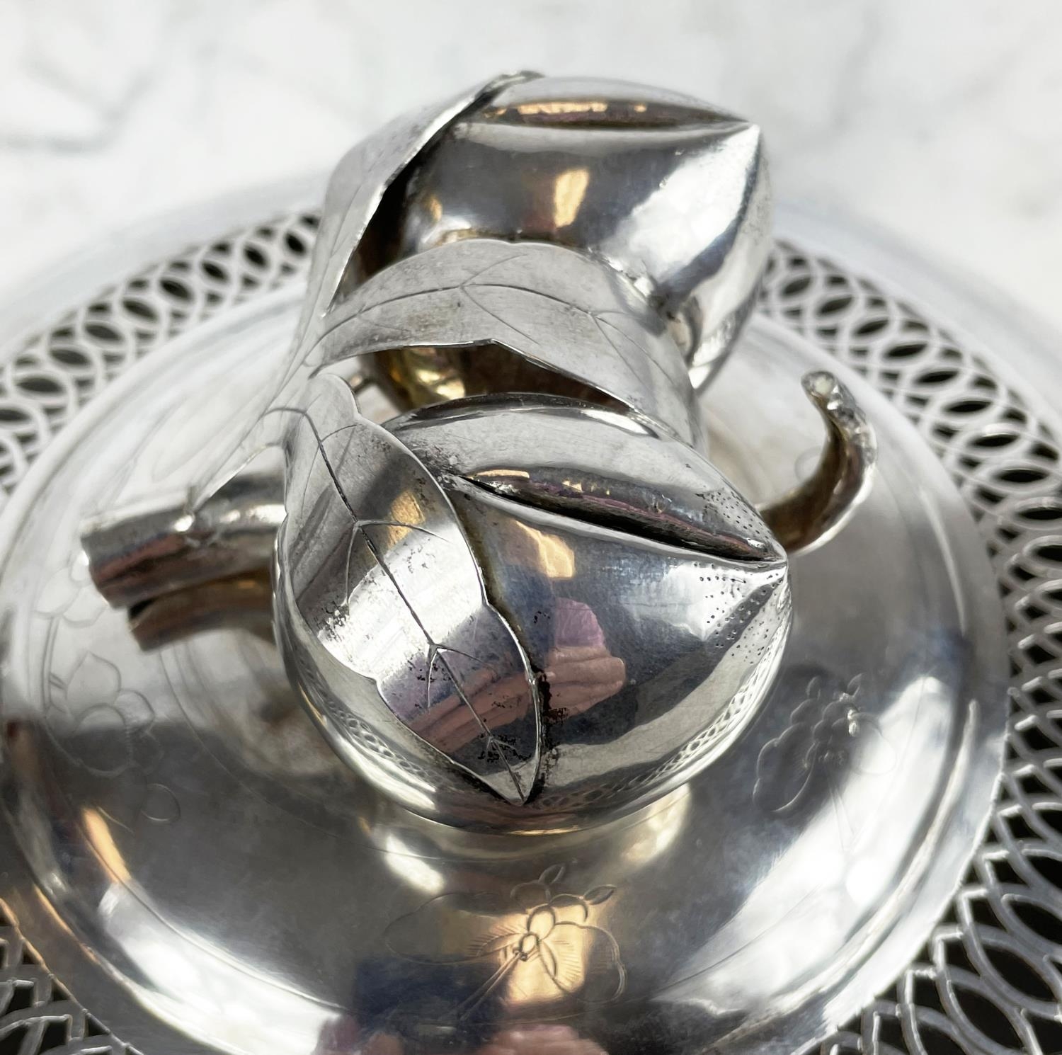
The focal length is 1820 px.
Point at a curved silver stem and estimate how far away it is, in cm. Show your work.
Location: (832, 471)
Edges: (802, 549), (851, 394)
Size in pixels = sqrt((851 - 802)^2 + (549 - 394)^2) = 163 px
Real size ≈ 1.2 cm
Depth = focal length * real size / size in pixels = 1820 * 1.2 / 163 = 13.4 cm
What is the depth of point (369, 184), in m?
0.14
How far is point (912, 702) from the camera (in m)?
0.14
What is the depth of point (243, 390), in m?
0.17
